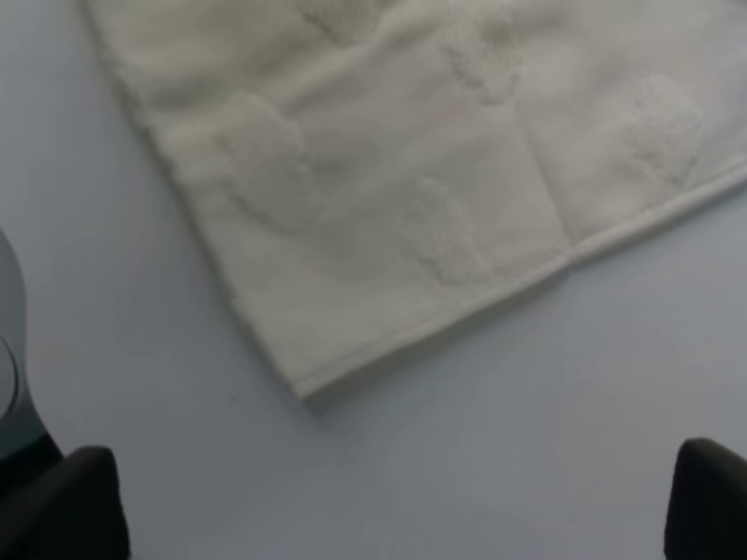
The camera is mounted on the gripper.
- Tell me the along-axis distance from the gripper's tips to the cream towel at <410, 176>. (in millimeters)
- The cream towel at <410, 176> is 153 millimeters ahead.
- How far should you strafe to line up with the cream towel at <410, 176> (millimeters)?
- Approximately 15 millimeters right.
